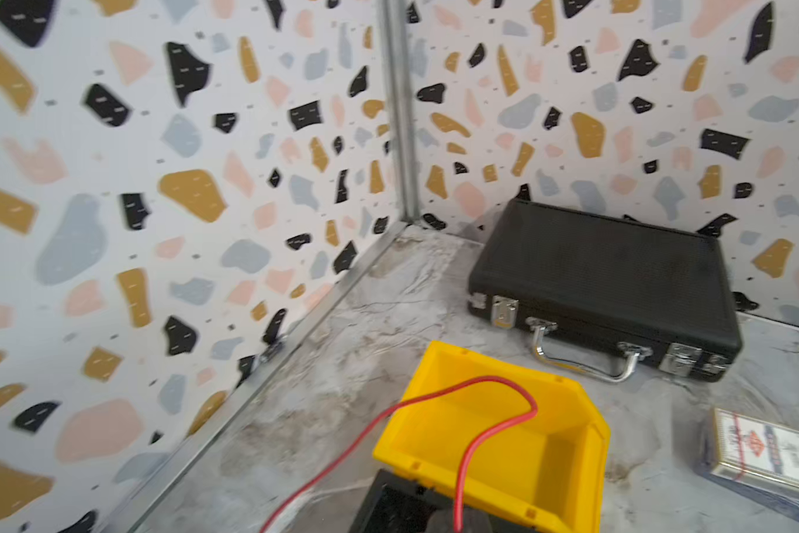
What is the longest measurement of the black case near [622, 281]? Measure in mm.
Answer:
288
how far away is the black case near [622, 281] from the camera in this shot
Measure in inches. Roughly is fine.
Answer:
18
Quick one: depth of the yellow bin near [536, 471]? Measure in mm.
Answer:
366
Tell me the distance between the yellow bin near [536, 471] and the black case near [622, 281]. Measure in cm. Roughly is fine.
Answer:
23
